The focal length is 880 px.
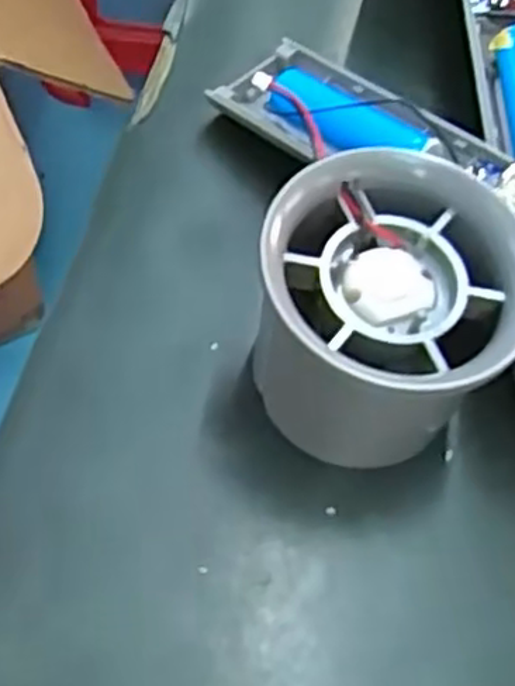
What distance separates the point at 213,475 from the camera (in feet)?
0.71

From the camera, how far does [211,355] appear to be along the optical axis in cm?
22.5

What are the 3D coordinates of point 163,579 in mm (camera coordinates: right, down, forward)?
(-21, 52, 204)

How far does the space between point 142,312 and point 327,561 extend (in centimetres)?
7.4

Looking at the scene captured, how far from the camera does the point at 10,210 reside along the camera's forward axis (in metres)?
0.64

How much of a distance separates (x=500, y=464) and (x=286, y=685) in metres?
0.07

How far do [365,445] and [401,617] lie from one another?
0.04m

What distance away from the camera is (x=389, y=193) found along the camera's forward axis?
0.20m

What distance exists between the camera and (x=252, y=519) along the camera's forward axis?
212mm

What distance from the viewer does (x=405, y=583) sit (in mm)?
207

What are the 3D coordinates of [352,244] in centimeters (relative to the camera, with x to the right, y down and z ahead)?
(2.1, -2.2, 19.2)

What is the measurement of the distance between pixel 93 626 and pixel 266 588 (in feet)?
0.13

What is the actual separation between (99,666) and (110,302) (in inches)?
3.28

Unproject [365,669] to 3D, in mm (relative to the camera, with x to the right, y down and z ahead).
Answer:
(22, 68, 198)

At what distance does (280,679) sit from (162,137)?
14.7 cm

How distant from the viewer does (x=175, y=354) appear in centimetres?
22.3

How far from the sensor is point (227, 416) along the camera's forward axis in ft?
0.72

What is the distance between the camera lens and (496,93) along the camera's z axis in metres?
0.26
